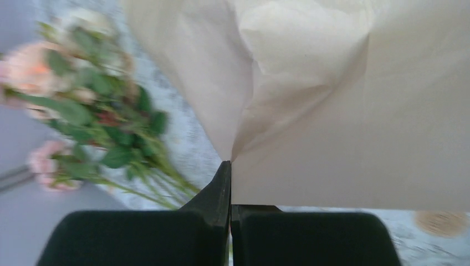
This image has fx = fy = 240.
> Measure the width of the broad leaf at (118, 157) from the image.
2.9 cm
> Quick check: how far is the paper at (322, 83) from the broad leaf at (118, 157)?
27.8 cm
> Depth of the broad leaf at (118, 157) from the viewer?
32.8 cm
